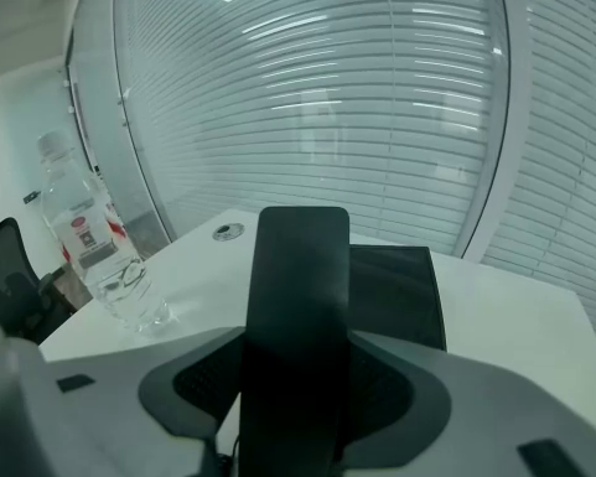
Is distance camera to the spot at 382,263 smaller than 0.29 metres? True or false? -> true
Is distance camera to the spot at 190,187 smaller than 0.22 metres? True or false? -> false
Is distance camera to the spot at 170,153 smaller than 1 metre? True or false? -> true
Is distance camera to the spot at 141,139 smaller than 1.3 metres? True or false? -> true
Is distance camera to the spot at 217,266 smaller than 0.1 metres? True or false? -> false
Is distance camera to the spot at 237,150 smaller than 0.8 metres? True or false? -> true
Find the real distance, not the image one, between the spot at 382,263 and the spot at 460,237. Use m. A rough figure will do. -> 0.27
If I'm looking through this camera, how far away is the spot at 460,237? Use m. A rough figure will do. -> 0.27
